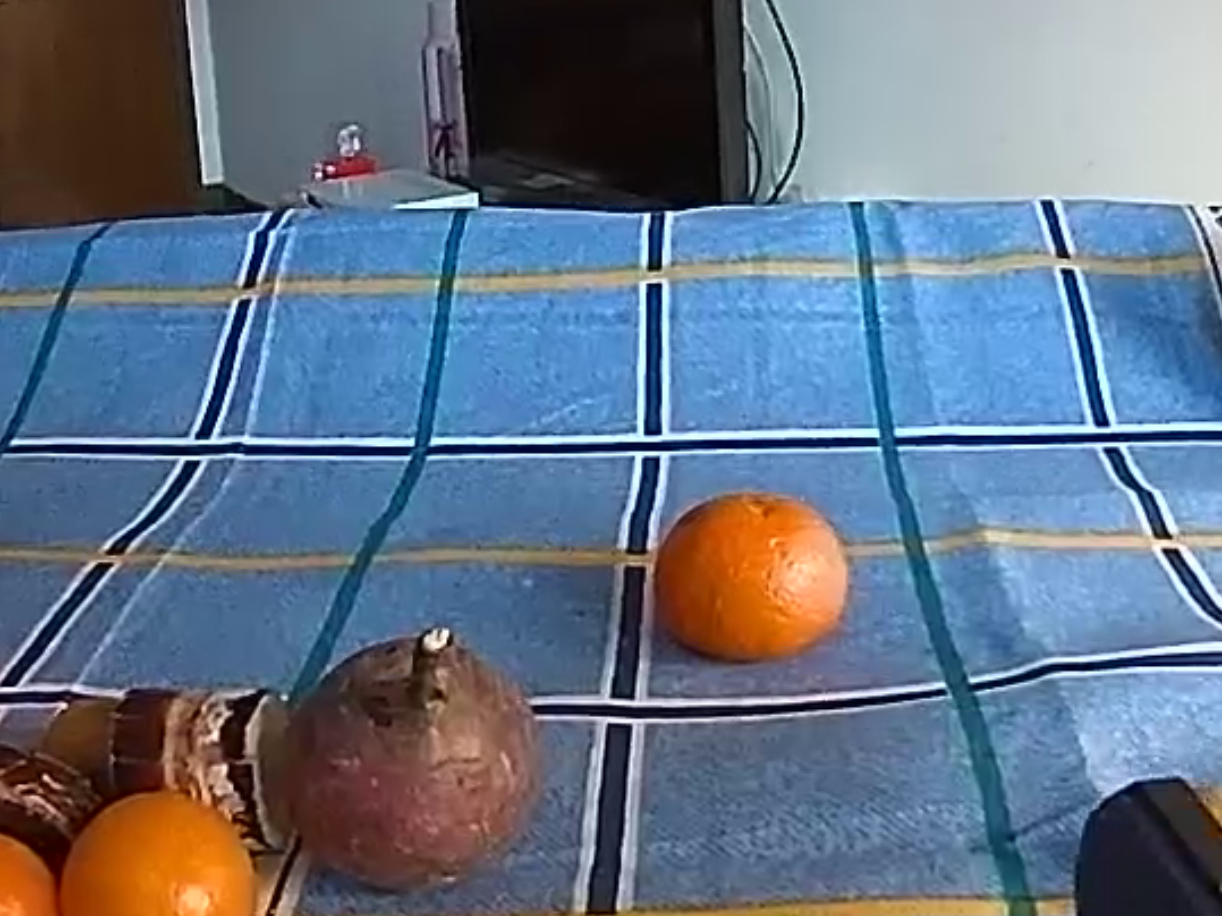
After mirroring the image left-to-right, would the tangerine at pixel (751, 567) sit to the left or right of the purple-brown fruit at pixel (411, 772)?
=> Left.
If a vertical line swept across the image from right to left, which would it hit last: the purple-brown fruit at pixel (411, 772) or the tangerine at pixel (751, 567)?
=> The purple-brown fruit.
